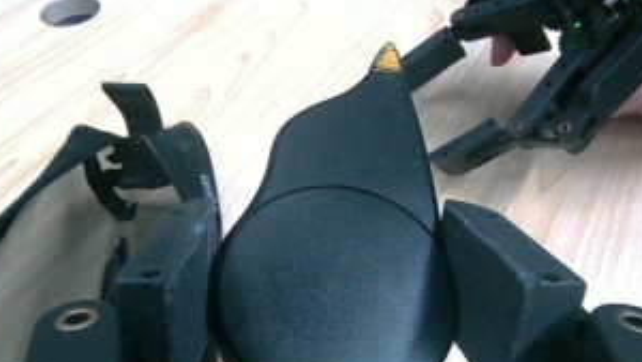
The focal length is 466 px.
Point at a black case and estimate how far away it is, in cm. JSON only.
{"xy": [334, 274], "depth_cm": 9.1}
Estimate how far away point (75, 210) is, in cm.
26.3
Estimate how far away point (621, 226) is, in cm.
25.2
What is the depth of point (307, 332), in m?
0.087
